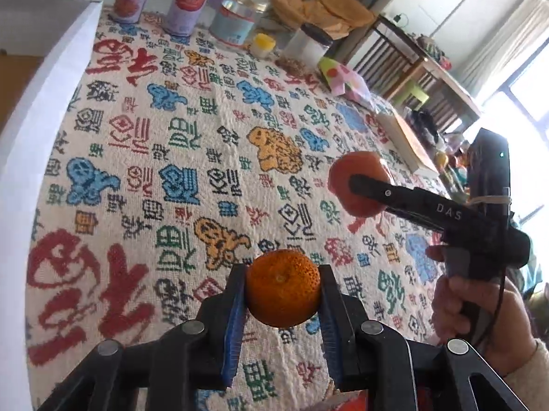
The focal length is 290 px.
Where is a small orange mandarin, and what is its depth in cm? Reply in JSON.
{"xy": [281, 278], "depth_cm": 10.6}
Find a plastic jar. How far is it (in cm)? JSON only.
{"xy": [240, 11], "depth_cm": 46.9}
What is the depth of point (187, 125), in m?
0.358
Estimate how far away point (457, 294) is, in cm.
21.6
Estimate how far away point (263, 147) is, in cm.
40.8
